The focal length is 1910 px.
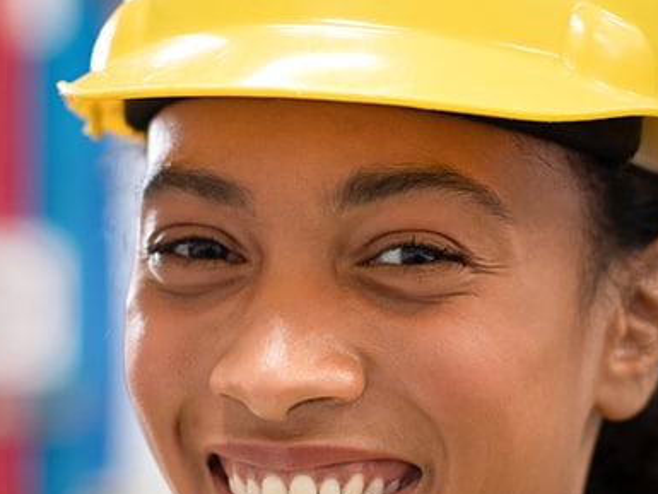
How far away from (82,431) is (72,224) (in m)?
0.47

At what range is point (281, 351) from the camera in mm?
1486

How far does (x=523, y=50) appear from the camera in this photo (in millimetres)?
1504

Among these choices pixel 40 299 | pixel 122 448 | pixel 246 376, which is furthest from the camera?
pixel 122 448

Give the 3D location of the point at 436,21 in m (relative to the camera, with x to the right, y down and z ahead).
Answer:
(0.08, -0.18, 1.49)

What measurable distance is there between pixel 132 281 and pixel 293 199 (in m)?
0.21

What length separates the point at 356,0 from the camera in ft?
4.89

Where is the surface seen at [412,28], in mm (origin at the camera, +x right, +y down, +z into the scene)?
(65, -170, 1484)

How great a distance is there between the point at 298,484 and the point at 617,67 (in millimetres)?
421

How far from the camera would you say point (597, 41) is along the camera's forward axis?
1.52 m

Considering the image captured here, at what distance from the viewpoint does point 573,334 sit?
5.21ft

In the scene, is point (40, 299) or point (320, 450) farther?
point (40, 299)

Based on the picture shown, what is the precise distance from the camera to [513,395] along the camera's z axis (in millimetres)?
1513

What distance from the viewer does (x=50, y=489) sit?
13.5 ft

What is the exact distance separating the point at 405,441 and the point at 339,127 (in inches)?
10.0

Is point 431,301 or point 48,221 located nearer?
point 431,301

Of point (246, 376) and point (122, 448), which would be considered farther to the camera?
point (122, 448)

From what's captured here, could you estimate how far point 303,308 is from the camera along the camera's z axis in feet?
4.93

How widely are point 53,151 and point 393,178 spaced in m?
2.69

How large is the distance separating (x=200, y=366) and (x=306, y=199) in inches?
6.6

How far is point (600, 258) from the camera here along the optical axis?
1633 mm

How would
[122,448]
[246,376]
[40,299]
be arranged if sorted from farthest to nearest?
[122,448] → [40,299] → [246,376]

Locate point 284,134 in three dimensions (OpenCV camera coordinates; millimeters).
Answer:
(-35, -90, 1530)
